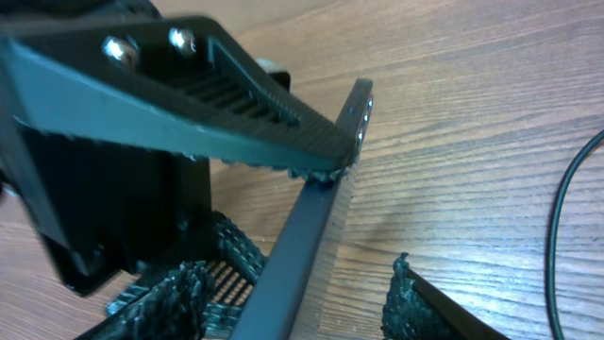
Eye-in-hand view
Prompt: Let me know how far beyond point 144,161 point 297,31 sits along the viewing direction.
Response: 35.2 centimeters

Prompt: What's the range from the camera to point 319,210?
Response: 6.7 centimeters

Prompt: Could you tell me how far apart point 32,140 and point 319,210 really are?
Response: 7.6 centimeters

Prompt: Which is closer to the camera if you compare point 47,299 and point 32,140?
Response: point 32,140

